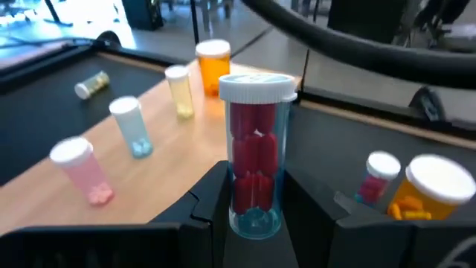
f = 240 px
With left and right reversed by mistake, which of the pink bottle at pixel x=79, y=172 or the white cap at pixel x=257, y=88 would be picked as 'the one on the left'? the white cap
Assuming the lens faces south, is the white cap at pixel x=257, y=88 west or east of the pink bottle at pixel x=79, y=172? west
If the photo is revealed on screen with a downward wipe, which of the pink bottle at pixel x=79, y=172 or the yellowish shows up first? the yellowish
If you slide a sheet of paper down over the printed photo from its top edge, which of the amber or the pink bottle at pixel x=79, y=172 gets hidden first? the amber
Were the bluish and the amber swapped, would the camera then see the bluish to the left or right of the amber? right
